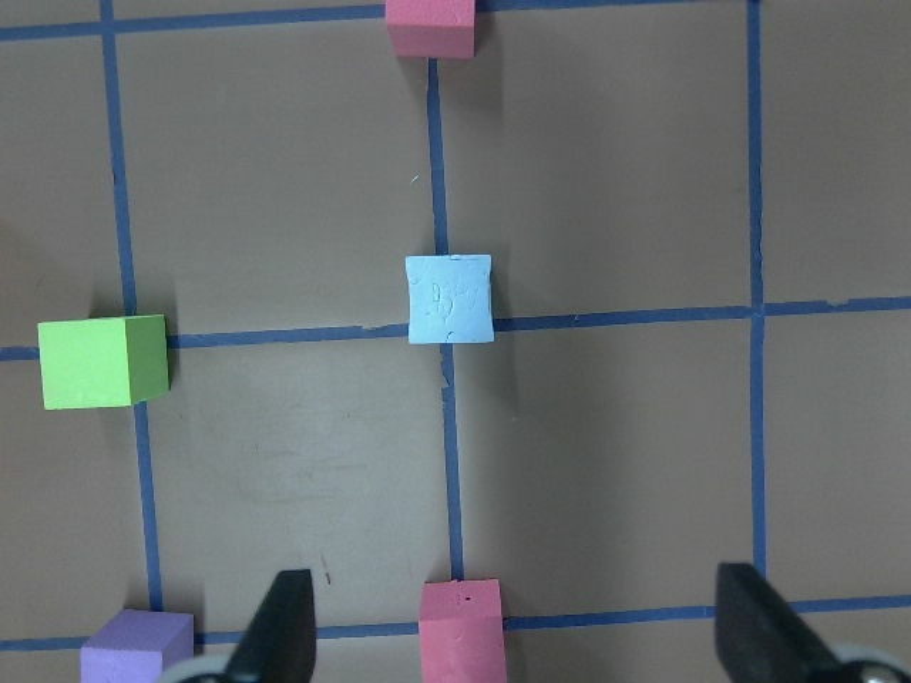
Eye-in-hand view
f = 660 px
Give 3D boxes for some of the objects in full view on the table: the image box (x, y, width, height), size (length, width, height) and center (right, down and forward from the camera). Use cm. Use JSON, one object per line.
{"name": "green cube", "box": [38, 314, 131, 96], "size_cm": [6.6, 6.0, 6.1], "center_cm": [-24.9, 1.3, 48.1]}

